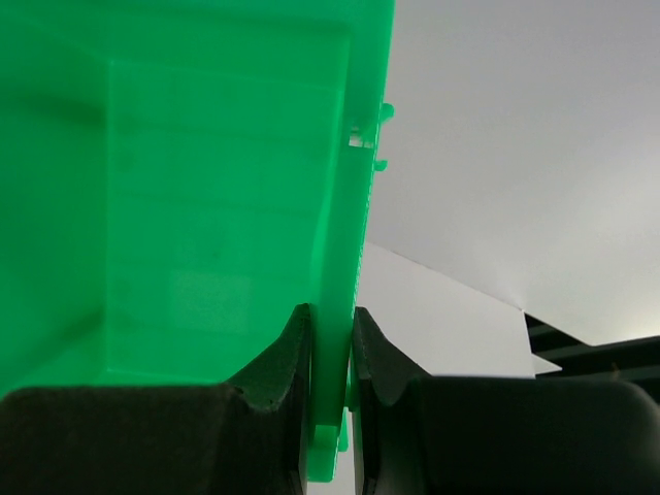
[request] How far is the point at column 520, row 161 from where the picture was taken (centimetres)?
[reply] 55.5cm
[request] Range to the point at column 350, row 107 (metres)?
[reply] 0.109m
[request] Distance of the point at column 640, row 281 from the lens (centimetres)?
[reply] 70.9cm
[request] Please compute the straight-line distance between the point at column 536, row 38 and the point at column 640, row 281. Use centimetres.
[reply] 50.6cm
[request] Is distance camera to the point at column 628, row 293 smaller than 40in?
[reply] Yep
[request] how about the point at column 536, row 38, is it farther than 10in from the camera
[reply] Yep
